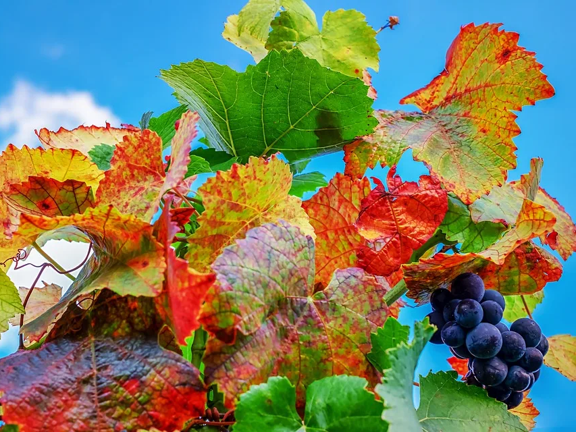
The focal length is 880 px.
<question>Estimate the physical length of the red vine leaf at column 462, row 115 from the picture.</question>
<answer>About 12.6 centimeters</answer>
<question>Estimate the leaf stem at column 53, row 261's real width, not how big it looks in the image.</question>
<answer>About 0.3 centimeters</answer>
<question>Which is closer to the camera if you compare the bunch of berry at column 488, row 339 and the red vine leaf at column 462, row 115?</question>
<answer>The bunch of berry</answer>
